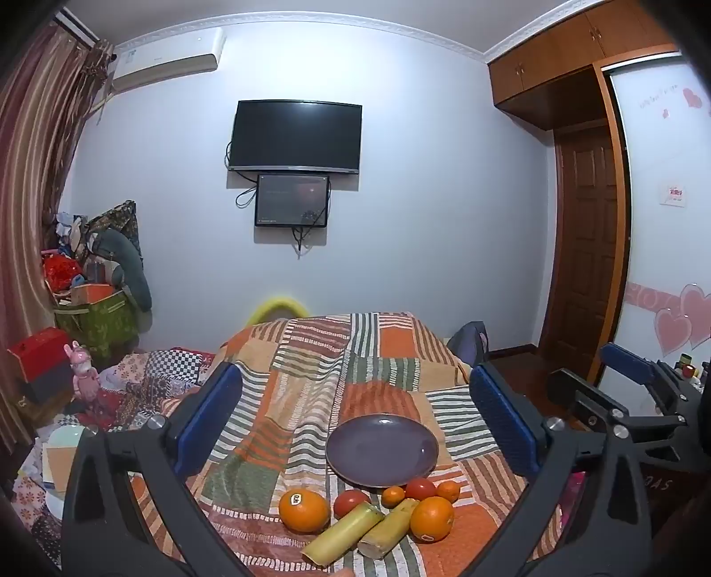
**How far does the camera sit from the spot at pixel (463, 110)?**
Estimated at 1.517 m.

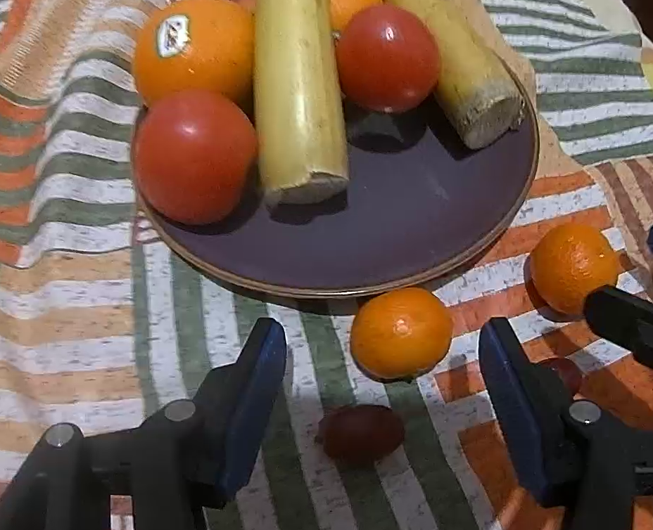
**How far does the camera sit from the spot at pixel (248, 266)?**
Estimated at 0.156 m.

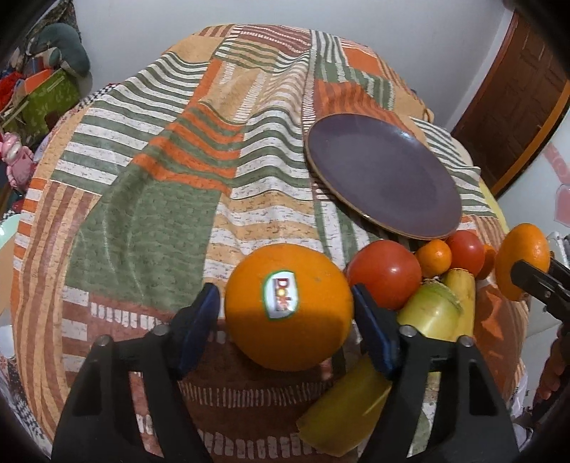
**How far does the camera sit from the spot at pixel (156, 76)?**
Estimated at 0.216 m.

